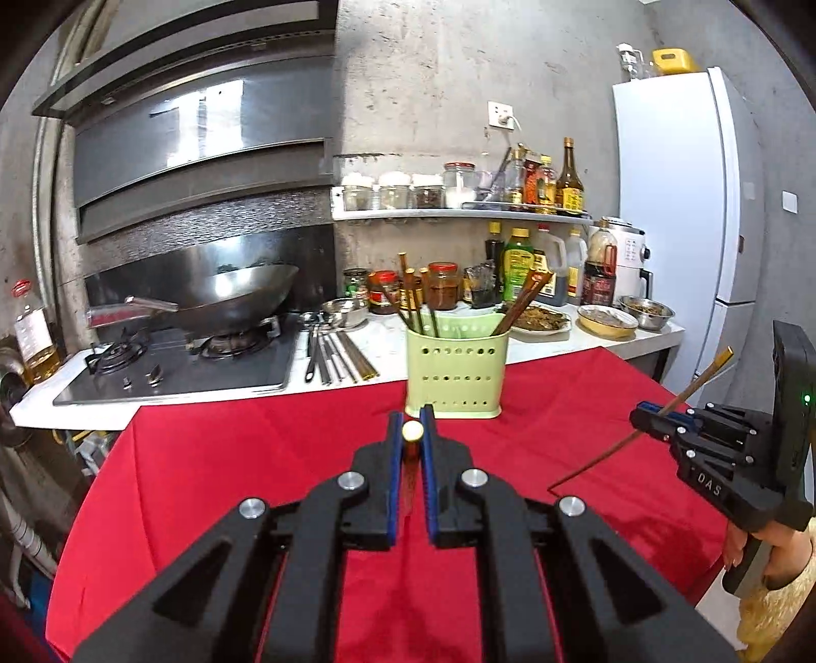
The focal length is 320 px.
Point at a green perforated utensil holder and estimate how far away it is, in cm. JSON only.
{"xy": [457, 371], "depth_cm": 41.7}
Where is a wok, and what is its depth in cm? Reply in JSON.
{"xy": [230, 302], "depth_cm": 51.3}
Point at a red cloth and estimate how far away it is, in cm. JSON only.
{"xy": [182, 463], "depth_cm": 33.2}
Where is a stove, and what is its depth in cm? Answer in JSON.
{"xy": [236, 360], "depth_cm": 60.8}
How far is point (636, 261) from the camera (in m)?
0.831
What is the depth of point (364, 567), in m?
0.236
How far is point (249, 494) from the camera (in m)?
0.306
